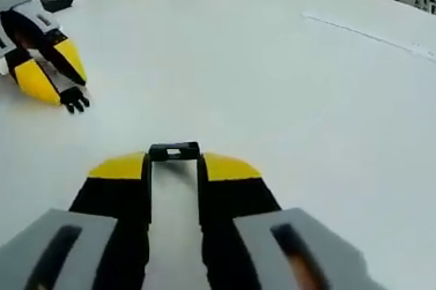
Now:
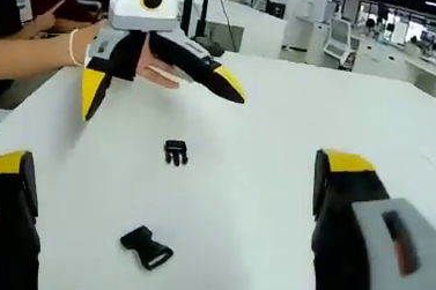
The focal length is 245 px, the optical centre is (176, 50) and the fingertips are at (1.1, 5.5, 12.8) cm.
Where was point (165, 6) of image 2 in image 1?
out of view
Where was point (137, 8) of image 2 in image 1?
out of view
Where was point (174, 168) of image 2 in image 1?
[79, 114]
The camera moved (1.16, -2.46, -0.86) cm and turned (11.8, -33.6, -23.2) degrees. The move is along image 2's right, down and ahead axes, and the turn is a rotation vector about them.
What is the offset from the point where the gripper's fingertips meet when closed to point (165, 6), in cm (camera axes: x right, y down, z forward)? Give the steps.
Same point in image 1: out of view, so can't triangulate
Depth by eye ≈ 28.1 cm
Right of the camera = (x - centre x) · depth / focal length = (165 - 176) · 28.1 / 245 = -1.3 cm
Down from the camera = (y - centre y) · depth / focal length = (6 - 50) · 28.1 / 245 = -5.0 cm
Offset = (right, down, depth) - fingertips = (-1.3, -5.0, 28.1) - (1.1, 5.5, 12.8) = (-2.4, -10.5, 15.3) cm
Between the fingers? no
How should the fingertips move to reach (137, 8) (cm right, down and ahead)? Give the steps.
Same point in image 1: out of view, so can't triangulate
Depth by eye ≈ 27.1 cm
Right of the camera = (x - centre x) · depth / focal length = (137 - 176) · 27.1 / 245 = -4.3 cm
Down from the camera = (y - centre y) · depth / focal length = (8 - 50) · 27.1 / 245 = -4.6 cm
Offset = (right, down, depth) - fingertips = (-4.3, -4.6, 27.1) - (1.1, 5.5, 12.8) = (-5.4, -10.1, 14.3) cm
Between the fingers? no
